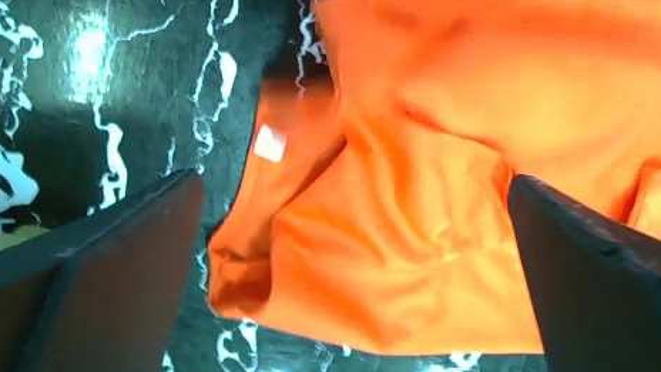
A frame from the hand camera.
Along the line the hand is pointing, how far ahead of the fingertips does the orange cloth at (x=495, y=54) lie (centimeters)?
16.9 cm

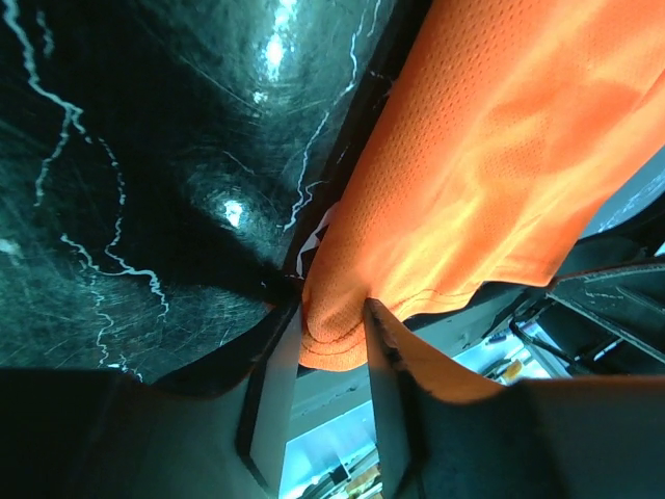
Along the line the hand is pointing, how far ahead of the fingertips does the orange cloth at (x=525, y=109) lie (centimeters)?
3.3 cm

